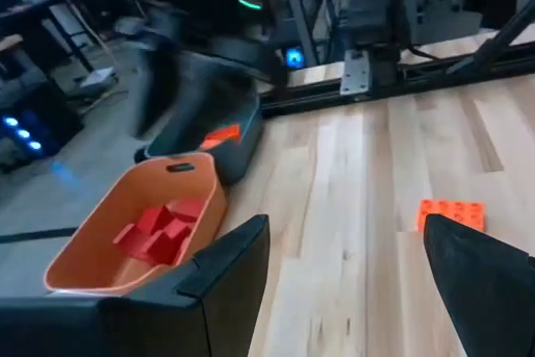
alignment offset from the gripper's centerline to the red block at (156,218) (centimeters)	left by 22.7 / down by 15.8
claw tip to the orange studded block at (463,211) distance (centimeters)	27.9
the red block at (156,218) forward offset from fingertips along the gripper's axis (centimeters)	31.1
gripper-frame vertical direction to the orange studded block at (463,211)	down
